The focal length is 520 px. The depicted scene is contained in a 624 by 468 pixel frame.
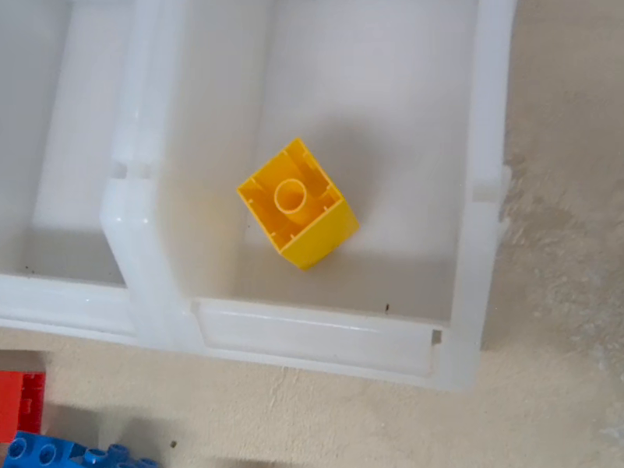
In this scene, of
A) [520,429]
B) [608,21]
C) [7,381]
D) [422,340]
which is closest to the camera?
[422,340]

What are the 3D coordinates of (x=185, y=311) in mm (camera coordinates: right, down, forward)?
(-48, 29, 203)

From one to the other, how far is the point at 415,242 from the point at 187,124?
10.5 cm

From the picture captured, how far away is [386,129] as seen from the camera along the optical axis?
0.808 feet

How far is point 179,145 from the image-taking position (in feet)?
0.632

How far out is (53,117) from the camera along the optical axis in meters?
0.296

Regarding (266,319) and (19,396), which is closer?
(266,319)

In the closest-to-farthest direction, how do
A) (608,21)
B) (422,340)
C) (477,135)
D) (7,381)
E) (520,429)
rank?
(477,135)
(422,340)
(520,429)
(608,21)
(7,381)

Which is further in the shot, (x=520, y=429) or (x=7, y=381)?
(x=7, y=381)

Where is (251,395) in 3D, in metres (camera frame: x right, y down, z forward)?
(-0.028, 0.070, 0.239)

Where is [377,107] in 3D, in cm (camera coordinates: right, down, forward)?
(3.1, -5.4, 25.0)

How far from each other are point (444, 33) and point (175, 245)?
153 mm

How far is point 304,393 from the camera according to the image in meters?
0.233

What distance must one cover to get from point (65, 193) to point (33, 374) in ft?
0.289

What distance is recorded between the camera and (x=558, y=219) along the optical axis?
22.1cm

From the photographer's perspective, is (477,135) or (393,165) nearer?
(477,135)

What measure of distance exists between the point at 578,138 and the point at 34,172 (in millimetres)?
266

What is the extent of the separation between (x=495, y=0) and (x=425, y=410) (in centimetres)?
14.6

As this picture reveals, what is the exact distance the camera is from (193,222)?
204 millimetres

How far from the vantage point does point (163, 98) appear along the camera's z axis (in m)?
0.188

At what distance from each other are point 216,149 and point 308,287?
6.9cm

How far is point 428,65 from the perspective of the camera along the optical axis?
0.815 feet

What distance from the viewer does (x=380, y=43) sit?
25.7cm
